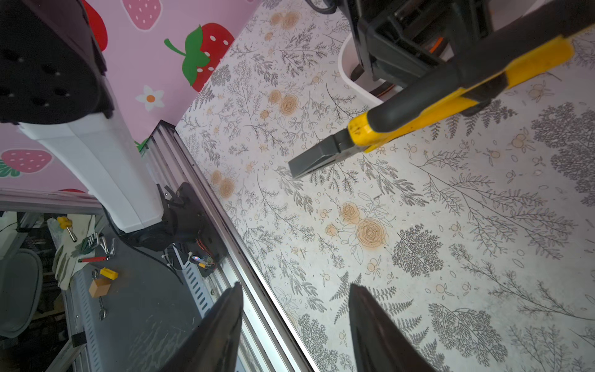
Input: What's the approach distance from the fingertips to the big yellow pliers? I need it in cm.
Output: 4.5
Input: How should I move — left/right, up/down — so the gripper aims at the big yellow pliers? I need it in cm. Count right and up as positive.
Output: 10.2, 9.7
